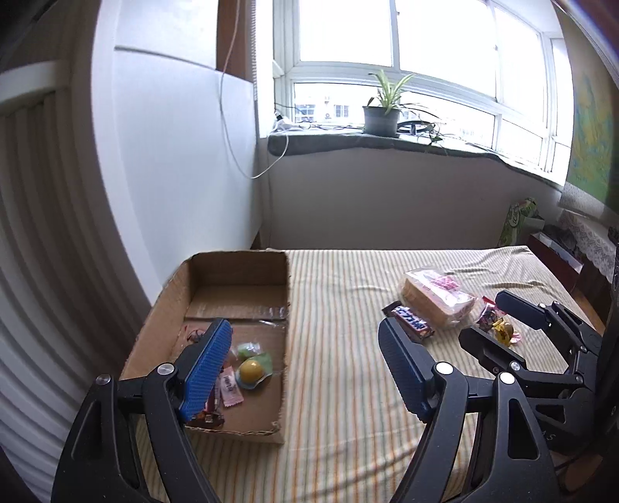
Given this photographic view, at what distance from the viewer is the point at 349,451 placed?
0.167 metres

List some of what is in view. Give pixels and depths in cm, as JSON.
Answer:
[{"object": "cardboard box", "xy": [240, 300], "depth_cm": 34.4}, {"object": "yellow round jelly cup", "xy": [250, 370], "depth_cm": 22.6}]

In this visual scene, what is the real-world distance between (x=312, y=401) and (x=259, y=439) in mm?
79

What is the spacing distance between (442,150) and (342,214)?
450 millimetres

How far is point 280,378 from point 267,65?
1023 mm

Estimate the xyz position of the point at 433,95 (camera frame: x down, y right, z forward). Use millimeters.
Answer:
(-1070, 850, 1135)

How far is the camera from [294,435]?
0.185 meters

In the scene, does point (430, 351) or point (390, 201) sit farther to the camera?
point (390, 201)

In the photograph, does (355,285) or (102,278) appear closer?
(102,278)

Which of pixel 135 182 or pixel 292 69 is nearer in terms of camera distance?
pixel 135 182

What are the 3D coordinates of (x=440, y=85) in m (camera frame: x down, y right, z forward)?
(-1.141, 0.898, 1.081)

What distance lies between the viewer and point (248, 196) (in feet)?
2.253

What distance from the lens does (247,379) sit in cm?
22.3

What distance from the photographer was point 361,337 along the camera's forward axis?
291 mm

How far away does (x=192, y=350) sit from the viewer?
8.3 cm

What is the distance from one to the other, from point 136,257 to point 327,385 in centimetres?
25.9

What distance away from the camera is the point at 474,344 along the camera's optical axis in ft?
0.386

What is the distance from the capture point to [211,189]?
440mm
